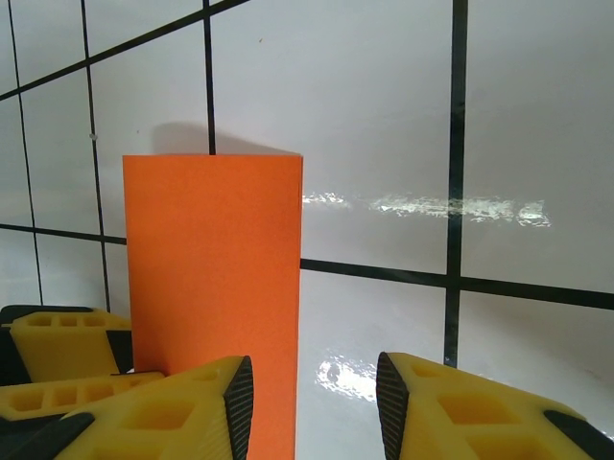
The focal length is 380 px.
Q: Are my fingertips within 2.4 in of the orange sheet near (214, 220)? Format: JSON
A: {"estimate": false}
